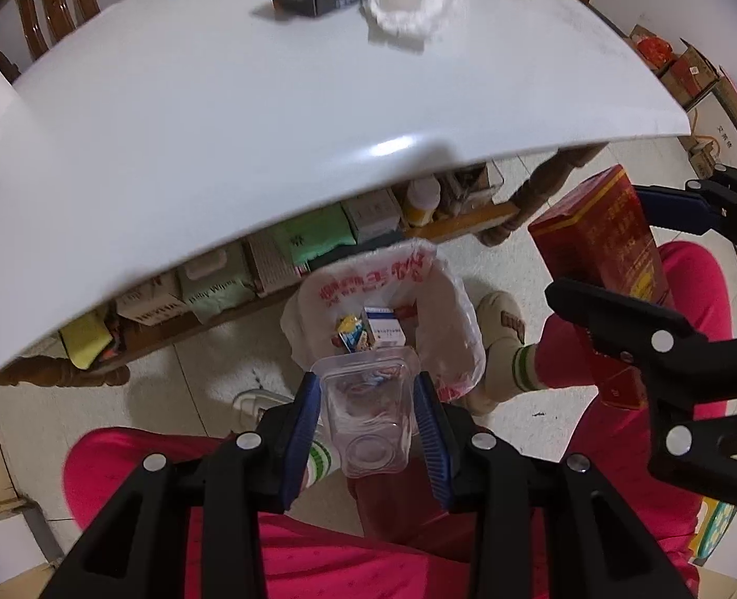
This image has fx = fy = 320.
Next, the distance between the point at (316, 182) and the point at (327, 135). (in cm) ~2.7 cm
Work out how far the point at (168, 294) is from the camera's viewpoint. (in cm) ~36.8 cm
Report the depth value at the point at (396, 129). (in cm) ~14.3 cm
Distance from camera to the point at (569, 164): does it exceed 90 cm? no
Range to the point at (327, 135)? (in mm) ~139 mm
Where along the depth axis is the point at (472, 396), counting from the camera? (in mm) ~565 mm
